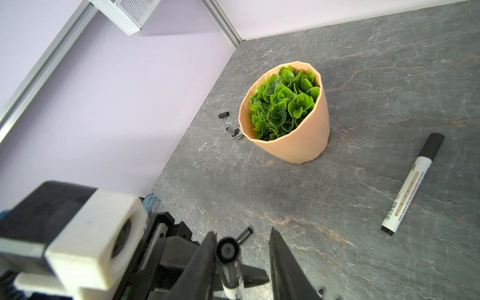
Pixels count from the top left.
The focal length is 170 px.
Prompt: Trimming one side off the image so that the pen cap at [429, 151] stays in, which side goes, the right or left?
Response: Left

Prompt: If I rotate the picture 90 degrees clockwise, is the gripper above or below the pen cap at [429, 151]?
Response: Above

